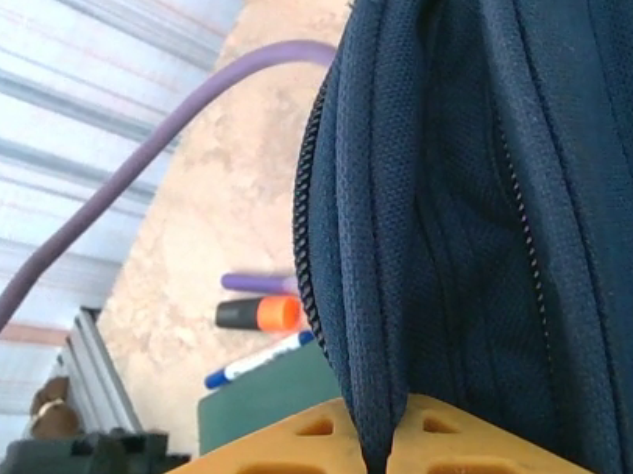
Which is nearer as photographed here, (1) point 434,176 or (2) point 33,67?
(1) point 434,176

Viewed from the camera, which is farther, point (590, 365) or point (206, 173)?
point (206, 173)

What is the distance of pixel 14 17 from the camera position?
0.653m

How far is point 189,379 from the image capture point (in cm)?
60.6

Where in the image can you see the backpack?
(569,147)

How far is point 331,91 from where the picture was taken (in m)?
0.087

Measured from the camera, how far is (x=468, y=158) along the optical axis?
0.333 ft

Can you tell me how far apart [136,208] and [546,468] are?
79.6 cm

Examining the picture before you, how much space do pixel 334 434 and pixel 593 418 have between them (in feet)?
0.127

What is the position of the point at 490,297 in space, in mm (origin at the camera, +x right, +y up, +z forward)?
(29, -10, 100)

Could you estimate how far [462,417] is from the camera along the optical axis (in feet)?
0.270

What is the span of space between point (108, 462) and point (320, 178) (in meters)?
0.158

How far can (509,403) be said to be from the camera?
9.6 centimetres

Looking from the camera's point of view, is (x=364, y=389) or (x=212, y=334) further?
(x=212, y=334)

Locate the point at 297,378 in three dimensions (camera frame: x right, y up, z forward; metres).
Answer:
(-0.013, -0.102, 0.456)

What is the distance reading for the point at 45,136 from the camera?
2.376 ft

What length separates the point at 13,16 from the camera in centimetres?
65.2

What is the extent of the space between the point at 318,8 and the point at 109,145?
32.8cm
